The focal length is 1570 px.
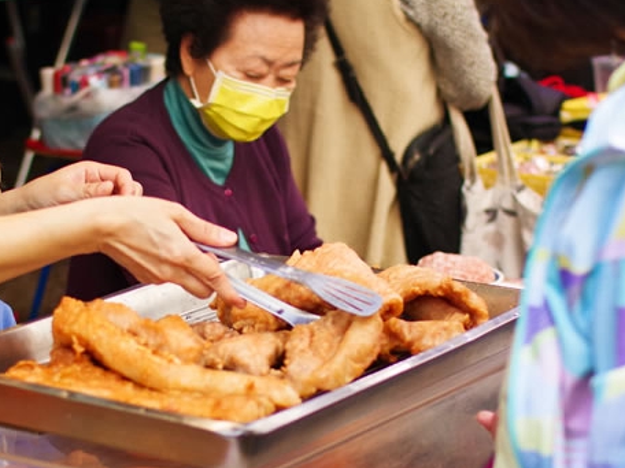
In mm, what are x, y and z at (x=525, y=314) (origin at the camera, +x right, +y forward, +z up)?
(193, 1440, -73)

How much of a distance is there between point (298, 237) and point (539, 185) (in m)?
1.24

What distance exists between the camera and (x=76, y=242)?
6.94 feet

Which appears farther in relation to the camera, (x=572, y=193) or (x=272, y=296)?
(x=272, y=296)

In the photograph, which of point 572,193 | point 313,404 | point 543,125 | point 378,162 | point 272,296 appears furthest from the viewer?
point 543,125

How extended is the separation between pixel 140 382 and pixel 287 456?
23 centimetres

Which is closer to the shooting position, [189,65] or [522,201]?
[189,65]

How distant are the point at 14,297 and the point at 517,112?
236cm

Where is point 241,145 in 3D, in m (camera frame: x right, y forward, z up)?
(-0.17, 3.88, 0.22)

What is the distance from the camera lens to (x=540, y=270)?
1433 mm

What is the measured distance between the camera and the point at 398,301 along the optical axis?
230 cm

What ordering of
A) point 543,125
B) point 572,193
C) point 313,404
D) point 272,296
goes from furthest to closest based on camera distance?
point 543,125 > point 272,296 > point 313,404 > point 572,193

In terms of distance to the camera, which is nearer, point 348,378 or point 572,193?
point 572,193

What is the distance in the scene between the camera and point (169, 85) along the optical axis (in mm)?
3775

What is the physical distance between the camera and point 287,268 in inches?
89.7

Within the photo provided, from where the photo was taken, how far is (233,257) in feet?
7.66

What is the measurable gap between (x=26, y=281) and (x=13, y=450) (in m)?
5.20

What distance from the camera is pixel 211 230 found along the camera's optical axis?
228cm

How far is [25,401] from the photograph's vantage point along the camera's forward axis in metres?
1.98

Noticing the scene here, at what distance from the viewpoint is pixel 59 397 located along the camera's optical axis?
76.2 inches

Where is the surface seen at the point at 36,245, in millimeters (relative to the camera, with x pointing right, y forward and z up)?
(-366, 2071, -15)

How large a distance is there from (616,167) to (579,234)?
7 cm

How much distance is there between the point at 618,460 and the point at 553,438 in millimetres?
73
